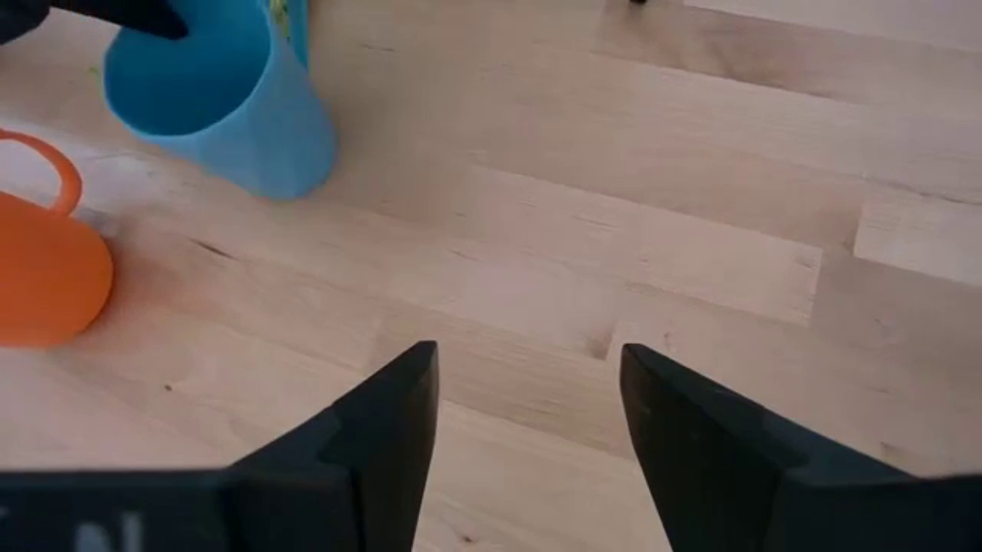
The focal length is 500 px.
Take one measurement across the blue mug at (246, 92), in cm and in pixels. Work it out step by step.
Physical size ≈ 8.2 cm
Endpoints: (154, 143), (301, 63)
Size in the image = √((301 - 154)² + (143 - 63)²) = 167 px
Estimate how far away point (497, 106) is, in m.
0.324
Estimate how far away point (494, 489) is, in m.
0.275
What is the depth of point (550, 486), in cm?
27.2
